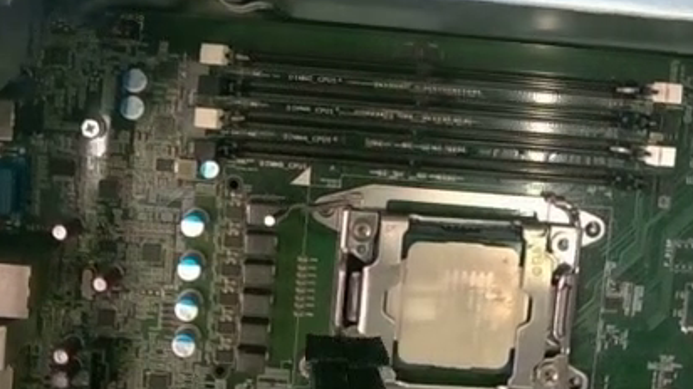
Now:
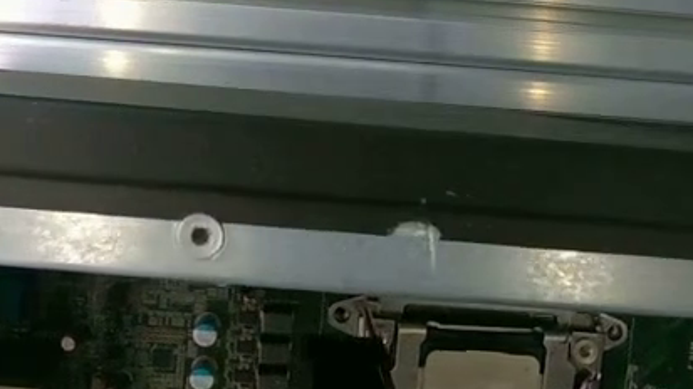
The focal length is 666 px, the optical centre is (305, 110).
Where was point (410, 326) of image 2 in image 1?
[392, 218]
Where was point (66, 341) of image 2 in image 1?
[57, 229]
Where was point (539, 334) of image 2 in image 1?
[518, 227]
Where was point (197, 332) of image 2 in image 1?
[185, 223]
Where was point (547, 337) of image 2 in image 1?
[526, 231]
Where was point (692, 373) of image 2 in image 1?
[668, 270]
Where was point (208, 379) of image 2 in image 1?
[196, 269]
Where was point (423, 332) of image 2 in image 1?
[405, 225]
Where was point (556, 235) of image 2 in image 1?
out of view
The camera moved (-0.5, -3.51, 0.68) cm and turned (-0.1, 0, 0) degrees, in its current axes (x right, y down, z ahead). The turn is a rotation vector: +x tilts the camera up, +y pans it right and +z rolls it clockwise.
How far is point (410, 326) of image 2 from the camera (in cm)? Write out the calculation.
In image 1: (392, 218)
Lens distortion: small
With the camera's turn undone = (392, 218) rotated by (0.1, 0, 0) degrees = (392, 217)
Shift in y = 217 - 326 = -109 px
Pixels from centre = 217 - 110 = 107 px
Depth = (focal length * move down - pixels from centre * move ahead) / shift = (666 * (-3.51) - 107 * 0.68) / (-109) = (-2337.66 - 72.76) / (-109) = -2410.42 / (-109) = 22.1 cm
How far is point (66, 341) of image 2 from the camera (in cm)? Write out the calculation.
In image 1: (57, 229)
Lens distortion: small
With the camera's turn undone = (57, 229) rotated by (0.1, 0, 0) degrees = (57, 228)
Shift in y = 228 - 341 = -113 px
Pixels from centre = 228 - 110 = 118 px
Depth = (focal length * move down - pixels from centre * move ahead) / shift = (666 * (-3.51) - 118 * 0.68) / (-113) = (-2337.66 - 80.24) / (-113) = -2417.9 / (-113) = 21.4 cm
